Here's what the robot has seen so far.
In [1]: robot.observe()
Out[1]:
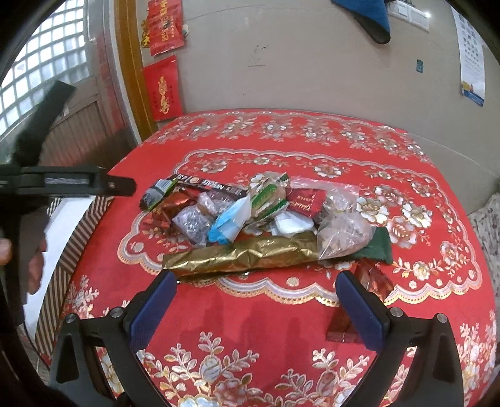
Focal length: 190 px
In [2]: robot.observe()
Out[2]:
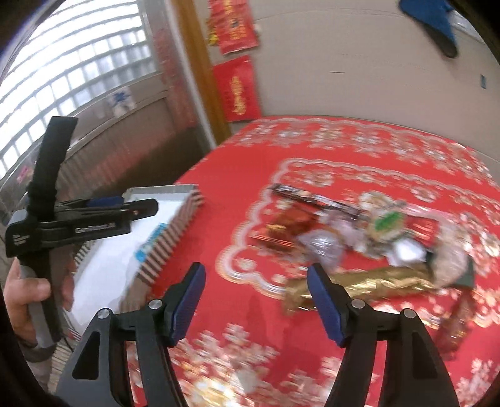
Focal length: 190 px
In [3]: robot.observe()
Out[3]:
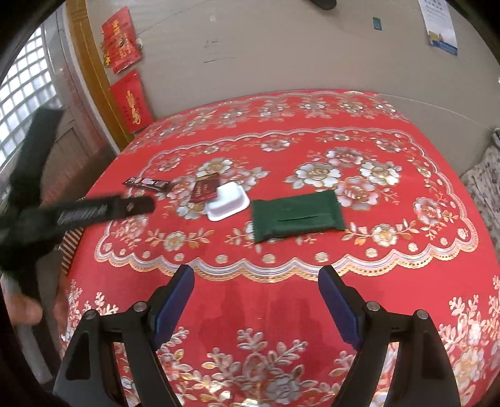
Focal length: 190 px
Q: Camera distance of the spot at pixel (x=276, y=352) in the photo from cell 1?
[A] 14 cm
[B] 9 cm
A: A
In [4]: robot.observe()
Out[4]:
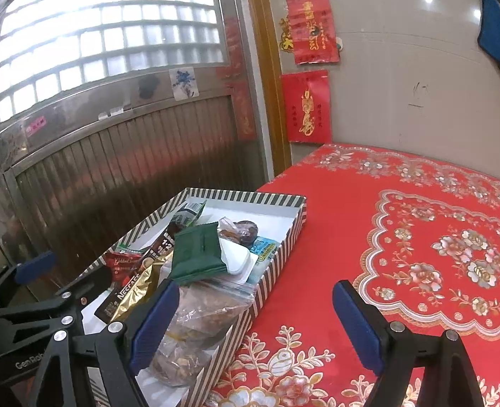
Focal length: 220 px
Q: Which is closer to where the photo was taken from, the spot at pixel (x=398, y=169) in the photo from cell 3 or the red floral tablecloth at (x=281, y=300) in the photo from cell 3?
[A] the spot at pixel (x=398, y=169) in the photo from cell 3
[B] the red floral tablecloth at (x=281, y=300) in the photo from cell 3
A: B
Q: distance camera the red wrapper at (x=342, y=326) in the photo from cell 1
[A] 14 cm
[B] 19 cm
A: A
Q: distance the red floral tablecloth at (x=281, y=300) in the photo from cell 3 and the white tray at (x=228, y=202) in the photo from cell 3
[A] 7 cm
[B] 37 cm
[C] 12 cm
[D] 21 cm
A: C
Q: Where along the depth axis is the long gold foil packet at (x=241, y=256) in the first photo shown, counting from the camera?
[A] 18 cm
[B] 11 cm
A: A
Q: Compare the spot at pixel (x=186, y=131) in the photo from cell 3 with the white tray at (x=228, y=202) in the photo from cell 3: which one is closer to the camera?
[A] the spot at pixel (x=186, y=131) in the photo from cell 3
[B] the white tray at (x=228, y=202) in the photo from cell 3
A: B
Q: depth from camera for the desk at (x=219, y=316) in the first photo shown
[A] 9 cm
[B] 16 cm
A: B
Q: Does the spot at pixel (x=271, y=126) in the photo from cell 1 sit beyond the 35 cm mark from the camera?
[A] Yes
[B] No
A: A
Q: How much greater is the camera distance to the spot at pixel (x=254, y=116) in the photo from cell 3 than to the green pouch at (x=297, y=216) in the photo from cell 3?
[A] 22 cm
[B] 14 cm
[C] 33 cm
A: A
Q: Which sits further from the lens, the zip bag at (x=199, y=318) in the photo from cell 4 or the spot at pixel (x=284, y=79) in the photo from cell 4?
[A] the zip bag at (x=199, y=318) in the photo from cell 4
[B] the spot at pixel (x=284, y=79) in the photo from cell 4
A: B
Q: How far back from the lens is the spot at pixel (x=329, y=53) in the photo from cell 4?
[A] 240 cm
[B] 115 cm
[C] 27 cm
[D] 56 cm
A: D
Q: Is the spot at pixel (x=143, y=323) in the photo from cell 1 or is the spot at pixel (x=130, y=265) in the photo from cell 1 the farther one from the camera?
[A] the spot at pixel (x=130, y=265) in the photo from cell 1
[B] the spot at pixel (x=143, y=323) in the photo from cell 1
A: A
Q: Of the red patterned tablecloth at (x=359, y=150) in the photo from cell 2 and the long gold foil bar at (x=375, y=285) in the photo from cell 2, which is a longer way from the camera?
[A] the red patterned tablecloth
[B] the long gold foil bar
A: A
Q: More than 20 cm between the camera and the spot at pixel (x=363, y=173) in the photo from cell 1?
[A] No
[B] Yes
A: B
